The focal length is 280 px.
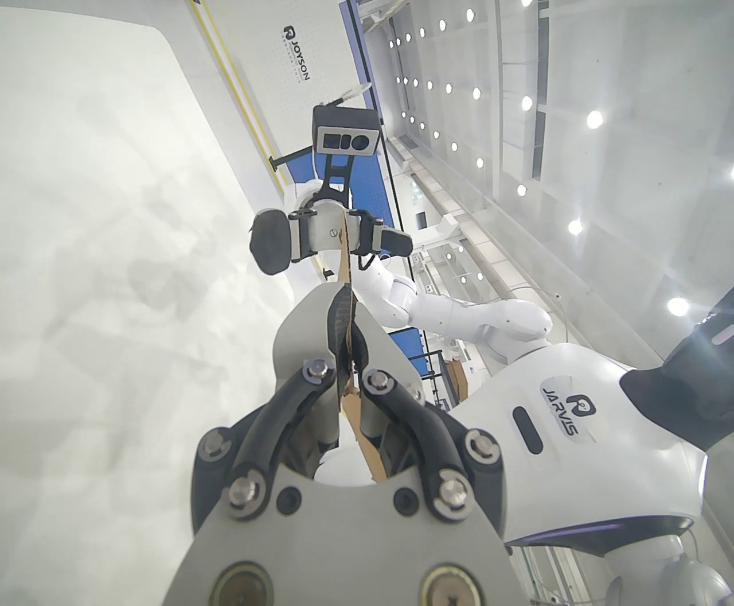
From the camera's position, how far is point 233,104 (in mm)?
2256

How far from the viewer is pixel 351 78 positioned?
2294mm

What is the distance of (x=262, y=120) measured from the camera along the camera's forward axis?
2.521m

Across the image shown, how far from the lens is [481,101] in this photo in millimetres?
4983

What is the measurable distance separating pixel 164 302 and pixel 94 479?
18.5 centimetres

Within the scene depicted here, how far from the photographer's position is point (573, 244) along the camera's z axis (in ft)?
13.932

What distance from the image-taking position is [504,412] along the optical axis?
1.403 feet

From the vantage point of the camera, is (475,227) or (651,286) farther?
(475,227)

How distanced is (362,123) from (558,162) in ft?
17.548

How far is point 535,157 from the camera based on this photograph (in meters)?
4.528

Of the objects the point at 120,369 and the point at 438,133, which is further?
the point at 438,133

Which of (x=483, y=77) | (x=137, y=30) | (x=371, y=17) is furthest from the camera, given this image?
(x=371, y=17)

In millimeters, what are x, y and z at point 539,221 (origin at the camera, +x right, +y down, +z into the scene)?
(3387, -1544, 4782)

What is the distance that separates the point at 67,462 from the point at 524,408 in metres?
0.520

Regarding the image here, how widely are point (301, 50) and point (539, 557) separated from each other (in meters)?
7.063

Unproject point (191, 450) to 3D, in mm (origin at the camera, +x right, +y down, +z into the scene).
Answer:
(-177, 158, 297)

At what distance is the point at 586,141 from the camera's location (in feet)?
11.476

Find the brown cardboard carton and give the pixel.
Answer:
(344, 264)
